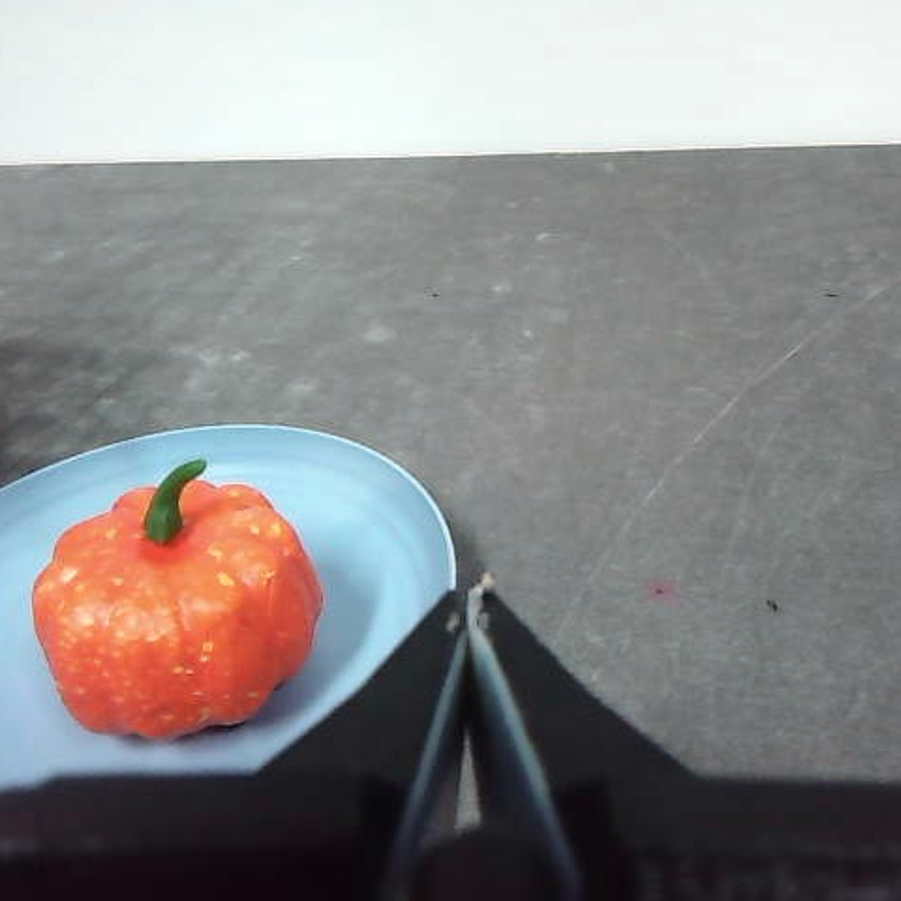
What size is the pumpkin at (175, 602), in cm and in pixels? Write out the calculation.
Actual size: about 7.9 cm
Opposite edges: (132, 490), (222, 724)
Apparent size = sqrt((222 - 132)^2 + (724 - 490)^2) = 251 px
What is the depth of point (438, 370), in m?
0.428
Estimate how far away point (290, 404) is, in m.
0.411
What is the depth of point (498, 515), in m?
0.333
